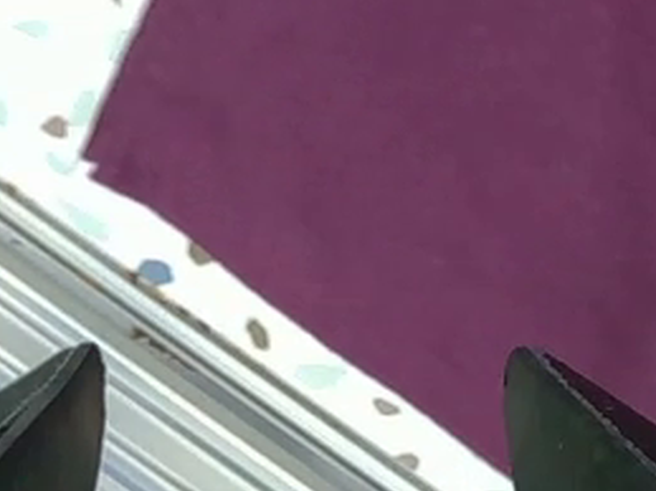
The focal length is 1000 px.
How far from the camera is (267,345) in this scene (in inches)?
13.89

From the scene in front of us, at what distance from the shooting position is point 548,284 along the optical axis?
0.29 m

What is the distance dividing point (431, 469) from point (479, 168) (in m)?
0.12

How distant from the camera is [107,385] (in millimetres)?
393

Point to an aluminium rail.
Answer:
(115,411)

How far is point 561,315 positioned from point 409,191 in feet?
0.19

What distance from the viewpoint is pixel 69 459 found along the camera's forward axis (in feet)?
0.42

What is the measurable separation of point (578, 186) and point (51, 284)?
20.5cm

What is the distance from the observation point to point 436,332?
0.32 metres

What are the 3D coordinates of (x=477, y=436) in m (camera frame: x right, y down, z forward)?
(0.050, 0.064, 0.333)

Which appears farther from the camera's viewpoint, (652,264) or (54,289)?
(54,289)

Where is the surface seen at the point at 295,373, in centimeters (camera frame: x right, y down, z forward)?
(-1.2, 4.5, 35.5)

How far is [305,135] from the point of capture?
0.30 m

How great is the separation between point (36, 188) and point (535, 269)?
17.8cm

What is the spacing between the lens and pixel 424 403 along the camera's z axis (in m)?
0.33

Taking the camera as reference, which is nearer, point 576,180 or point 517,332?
point 576,180

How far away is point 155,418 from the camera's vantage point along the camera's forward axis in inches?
15.50

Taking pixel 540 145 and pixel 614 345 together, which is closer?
pixel 540 145
